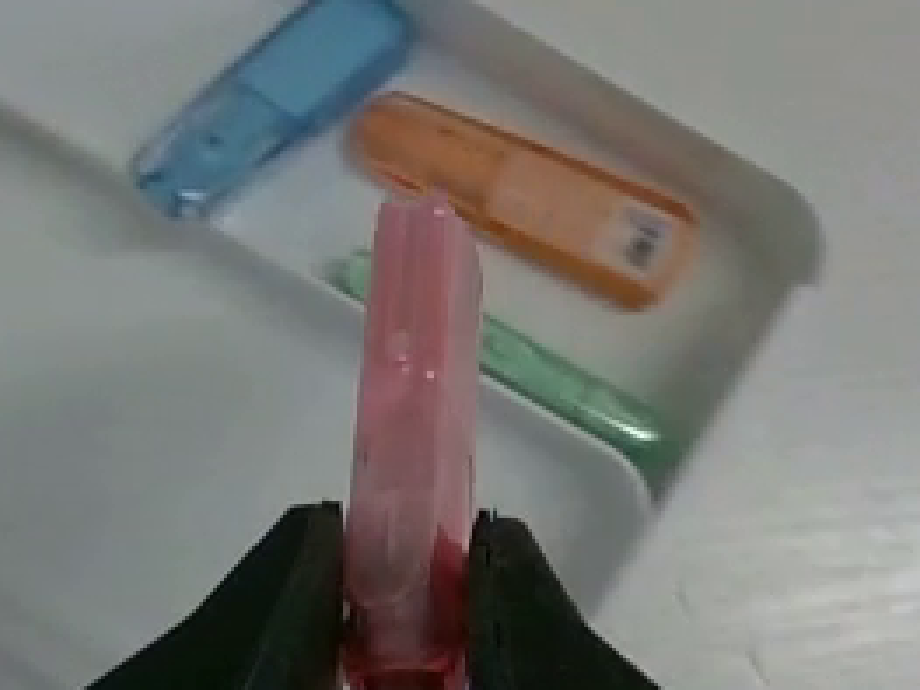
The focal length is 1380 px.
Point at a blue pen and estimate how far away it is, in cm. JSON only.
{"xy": [344, 40], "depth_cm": 32.7}
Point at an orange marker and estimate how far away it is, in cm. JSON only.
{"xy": [582, 222], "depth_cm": 32.3}
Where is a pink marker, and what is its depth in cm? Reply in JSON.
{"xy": [421, 334], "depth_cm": 16.2}
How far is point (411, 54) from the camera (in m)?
0.335
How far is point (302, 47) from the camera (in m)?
0.326
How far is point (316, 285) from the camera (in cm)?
31.4
